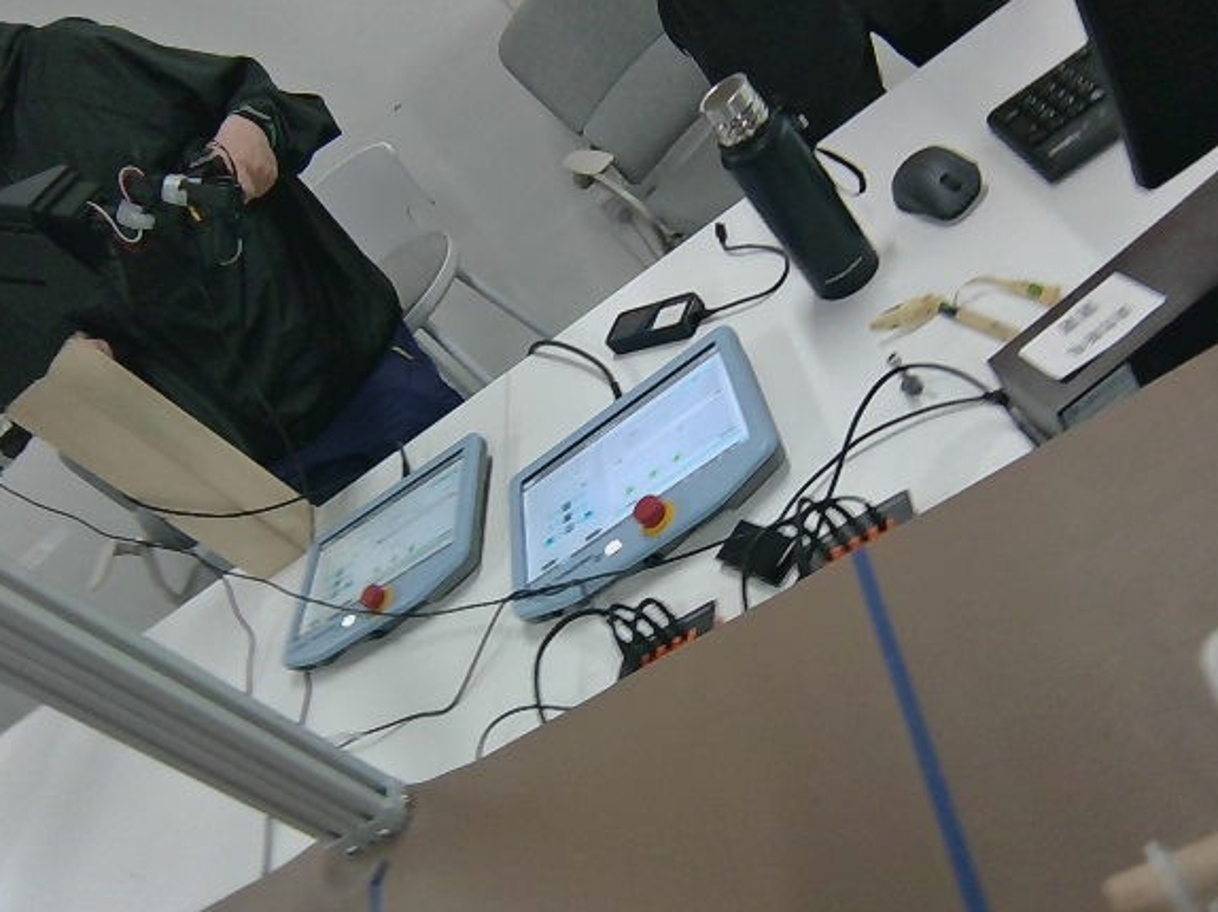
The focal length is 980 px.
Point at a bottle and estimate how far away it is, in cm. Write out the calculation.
Location: (769, 155)
Edge pixels: (715, 85), (861, 286)
Size in pixels = sqrt((861 - 715)^2 + (286 - 85)^2) = 248 px
Physical size ≈ 23.1 cm
Depth = focal length * physical size / size in pixels = 980 * 23.1 / 248 = 91.3 cm
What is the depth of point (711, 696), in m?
0.605
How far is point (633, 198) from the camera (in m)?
2.052
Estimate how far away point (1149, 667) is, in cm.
45.2
